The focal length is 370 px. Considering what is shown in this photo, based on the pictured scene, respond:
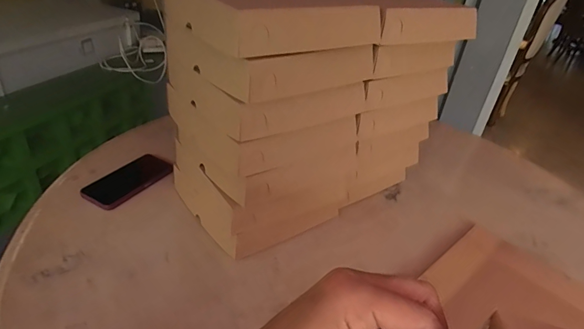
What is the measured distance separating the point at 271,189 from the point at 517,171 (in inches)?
27.21

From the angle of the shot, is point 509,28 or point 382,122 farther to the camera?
point 509,28

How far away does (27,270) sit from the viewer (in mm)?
529

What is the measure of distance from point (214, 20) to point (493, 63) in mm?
1590

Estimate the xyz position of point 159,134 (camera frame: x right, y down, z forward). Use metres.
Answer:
(-0.327, -0.073, 0.902)

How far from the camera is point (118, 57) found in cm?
201.7

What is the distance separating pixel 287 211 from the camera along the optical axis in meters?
0.579

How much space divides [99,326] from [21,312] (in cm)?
10.3

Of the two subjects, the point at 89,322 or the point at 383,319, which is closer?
the point at 383,319

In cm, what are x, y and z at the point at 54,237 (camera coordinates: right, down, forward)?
(-37.6, 11.6, 57.9)

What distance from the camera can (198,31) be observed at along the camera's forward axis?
1.503 feet

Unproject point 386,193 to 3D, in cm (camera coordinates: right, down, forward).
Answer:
(20.4, 6.3, 78.7)

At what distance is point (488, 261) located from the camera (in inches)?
24.92

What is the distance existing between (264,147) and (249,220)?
0.121 m

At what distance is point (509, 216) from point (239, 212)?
1.918 ft

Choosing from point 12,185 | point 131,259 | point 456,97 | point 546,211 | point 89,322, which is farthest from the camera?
point 456,97

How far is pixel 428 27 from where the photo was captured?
1.900ft

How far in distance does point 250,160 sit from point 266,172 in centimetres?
3.8

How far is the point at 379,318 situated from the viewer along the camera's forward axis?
0.185 m

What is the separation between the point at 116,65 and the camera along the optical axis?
200.6 cm

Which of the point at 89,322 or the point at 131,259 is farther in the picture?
the point at 131,259

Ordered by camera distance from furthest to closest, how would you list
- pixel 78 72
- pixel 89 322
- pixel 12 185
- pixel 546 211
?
pixel 78 72, pixel 12 185, pixel 546 211, pixel 89 322

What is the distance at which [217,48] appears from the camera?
43.0 cm
